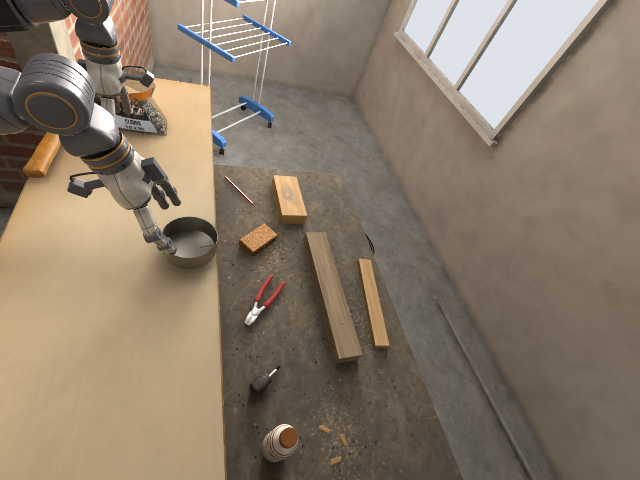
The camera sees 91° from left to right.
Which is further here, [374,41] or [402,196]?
[374,41]

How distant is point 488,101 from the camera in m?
1.996

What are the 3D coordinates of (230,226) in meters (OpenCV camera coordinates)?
(-0.292, -0.044, 1.018)

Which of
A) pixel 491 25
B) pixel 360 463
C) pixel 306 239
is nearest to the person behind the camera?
pixel 360 463

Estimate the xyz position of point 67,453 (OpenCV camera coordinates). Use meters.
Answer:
(-0.326, 0.276, 0.404)

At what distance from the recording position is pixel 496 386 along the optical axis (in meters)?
1.870

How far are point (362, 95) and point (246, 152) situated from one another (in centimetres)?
172.2

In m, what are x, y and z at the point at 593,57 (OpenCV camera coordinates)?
(1.295, -0.864, 1.478)

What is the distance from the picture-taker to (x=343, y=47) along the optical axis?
10.557 ft

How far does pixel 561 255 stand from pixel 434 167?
1126 millimetres

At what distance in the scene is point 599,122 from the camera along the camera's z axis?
1.458 m

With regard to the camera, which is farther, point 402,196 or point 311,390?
point 402,196

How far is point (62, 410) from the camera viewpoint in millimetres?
428

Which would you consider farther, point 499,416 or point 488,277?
point 488,277

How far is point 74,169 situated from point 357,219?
87.1 centimetres

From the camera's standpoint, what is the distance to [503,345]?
192.4 centimetres

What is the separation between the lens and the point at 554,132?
64.61 inches

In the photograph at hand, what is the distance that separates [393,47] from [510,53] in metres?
1.386

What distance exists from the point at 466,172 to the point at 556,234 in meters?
0.730

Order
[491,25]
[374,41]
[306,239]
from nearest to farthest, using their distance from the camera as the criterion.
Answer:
[306,239], [491,25], [374,41]

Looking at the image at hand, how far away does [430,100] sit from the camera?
2501mm

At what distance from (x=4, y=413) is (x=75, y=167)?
0.485m

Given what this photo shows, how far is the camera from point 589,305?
1502 millimetres
